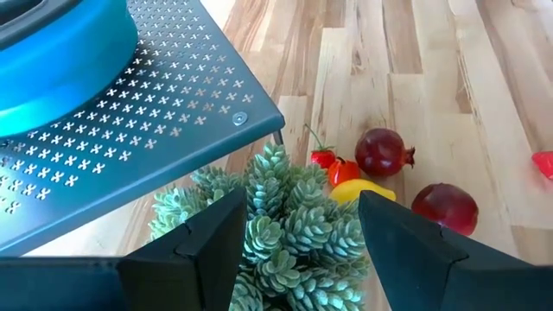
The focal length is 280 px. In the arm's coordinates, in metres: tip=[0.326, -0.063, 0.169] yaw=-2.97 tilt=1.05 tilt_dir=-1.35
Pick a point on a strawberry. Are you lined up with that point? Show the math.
Strawberry: pixel (538, 159)
Going straight down, the gripper lands at: (305, 239)
Error right in the image ≈ 0.230 m
Error up in the image ≈ 0.116 m
Image right, in the arm's axes = (cos(yaw), sin(yaw)) = (cos(-2.97), sin(-2.97)) = (-0.985, -0.171)
Image up, in the arm's axes = (-sin(yaw), cos(yaw)) = (0.171, -0.985)
Move = error right × image right + error up × image up = 0.230 × (-0.985, -0.171) + 0.116 × (0.171, -0.985) = (-0.207, -0.154) m
New position = tip + move = (0.326, -0.063) + (-0.207, -0.154) = (0.119, -0.217) m
Length of the move = √((-0.207)² + (-0.154)²) = 0.258 m
Lined up (within 0.02 m)? 0.258 ≥ 0.02, so no
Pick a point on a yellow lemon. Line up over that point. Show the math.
Yellow lemon: pixel (346, 193)
Going straight down, the gripper lands at: (305, 239)
Error right in the image ≈ 0.041 m
Error up in the image ≈ 0.082 m
Image right, in the arm's axes = (cos(yaw), sin(yaw)) = (cos(-2.97), sin(-2.97)) = (-0.985, -0.171)
Image up, in the arm's axes = (-sin(yaw), cos(yaw)) = (0.171, -0.985)
Move = error right × image right + error up × image up = 0.041 × (-0.985, -0.171) + 0.082 × (0.171, -0.985) = (-0.026, -0.088) m
New position = tip + move = (0.326, -0.063) + (-0.026, -0.088) = (0.300, -0.151) m
Length of the move = √((-0.026)² + (-0.088)²) = 0.092 m
Already lined up (within 0.02 m)? 0.092 ≥ 0.02, so no
